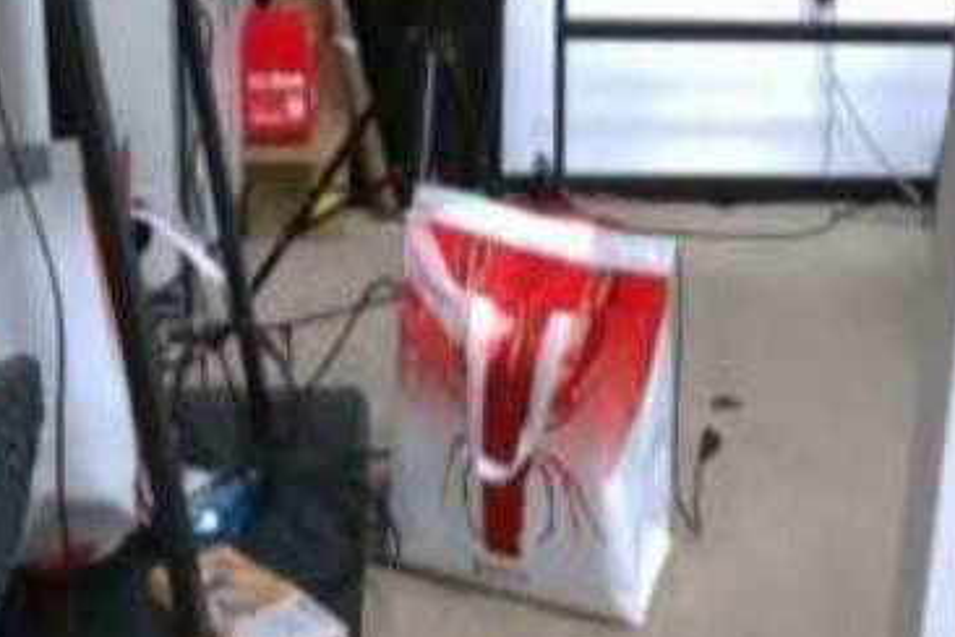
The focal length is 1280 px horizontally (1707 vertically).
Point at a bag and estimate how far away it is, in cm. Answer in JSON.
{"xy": [536, 434], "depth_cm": 130.7}
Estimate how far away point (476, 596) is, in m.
1.392
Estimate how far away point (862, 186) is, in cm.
298.2
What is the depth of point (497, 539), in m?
1.361
